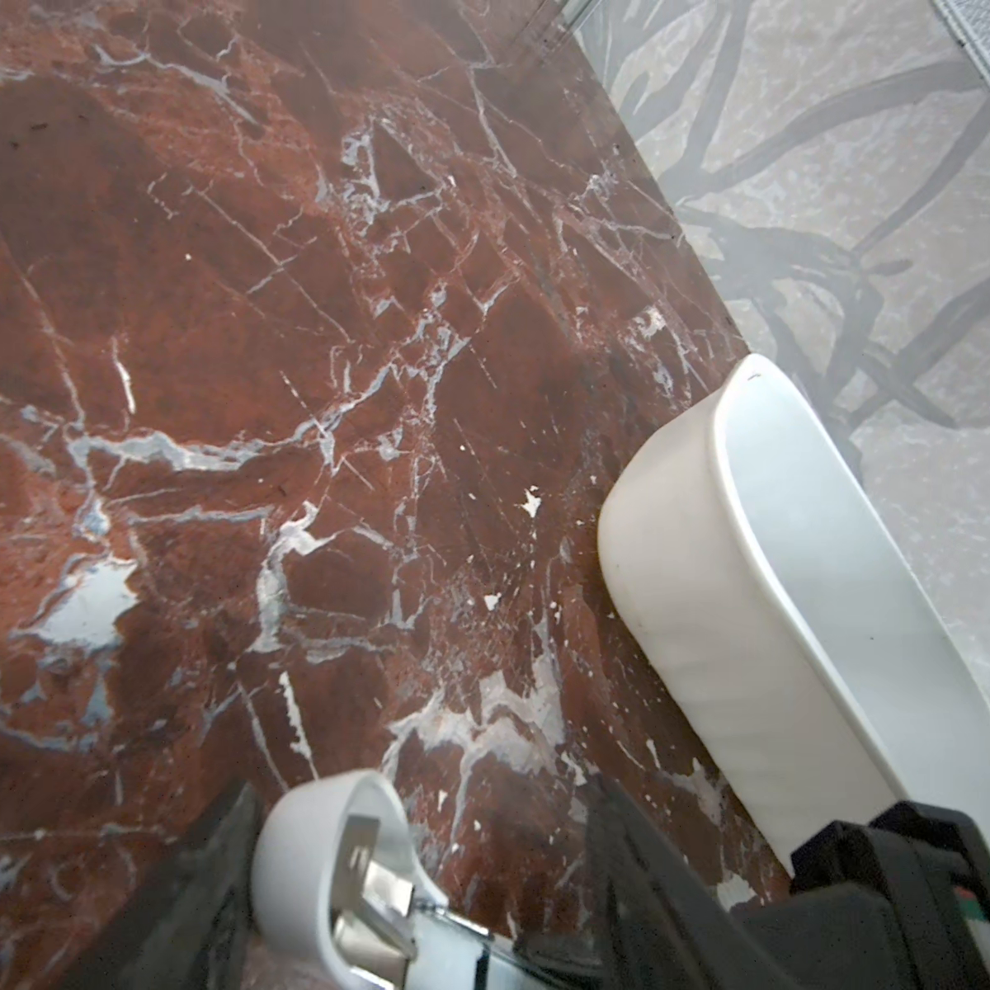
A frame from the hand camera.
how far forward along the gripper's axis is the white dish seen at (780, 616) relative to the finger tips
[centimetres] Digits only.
7.4
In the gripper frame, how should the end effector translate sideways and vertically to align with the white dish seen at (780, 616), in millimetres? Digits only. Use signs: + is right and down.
(+112, +21)
